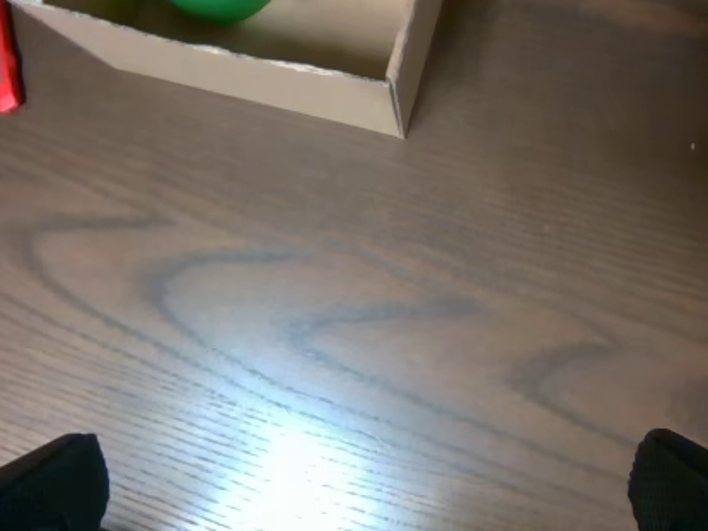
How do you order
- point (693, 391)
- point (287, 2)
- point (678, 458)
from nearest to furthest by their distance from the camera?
point (678, 458) < point (693, 391) < point (287, 2)

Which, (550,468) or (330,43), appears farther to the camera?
(330,43)

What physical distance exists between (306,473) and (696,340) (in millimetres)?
238

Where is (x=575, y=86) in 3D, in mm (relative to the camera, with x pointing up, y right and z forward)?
(103, 128, 316)

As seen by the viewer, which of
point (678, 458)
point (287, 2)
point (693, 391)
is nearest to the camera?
point (678, 458)

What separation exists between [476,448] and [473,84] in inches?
8.36

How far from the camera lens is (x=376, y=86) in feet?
0.767

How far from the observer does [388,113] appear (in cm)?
27.7

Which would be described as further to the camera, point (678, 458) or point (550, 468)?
point (550, 468)

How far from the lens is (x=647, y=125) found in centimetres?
31.0

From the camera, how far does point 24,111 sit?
14.16 inches

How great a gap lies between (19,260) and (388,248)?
238 mm

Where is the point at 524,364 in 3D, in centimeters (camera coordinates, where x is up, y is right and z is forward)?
(-5.7, 9.9, 31.7)

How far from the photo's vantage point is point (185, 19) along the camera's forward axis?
13.60 inches

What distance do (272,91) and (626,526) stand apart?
1.026 ft

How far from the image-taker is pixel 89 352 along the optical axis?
35.2cm

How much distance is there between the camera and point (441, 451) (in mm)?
322

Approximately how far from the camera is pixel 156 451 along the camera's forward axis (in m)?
0.345

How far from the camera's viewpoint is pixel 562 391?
1.030 ft

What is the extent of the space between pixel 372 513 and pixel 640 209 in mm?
235

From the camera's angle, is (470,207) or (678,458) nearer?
(678,458)

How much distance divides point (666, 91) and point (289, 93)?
0.696 feet

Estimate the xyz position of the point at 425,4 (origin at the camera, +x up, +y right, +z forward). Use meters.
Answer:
(0.124, 0.034, 0.263)
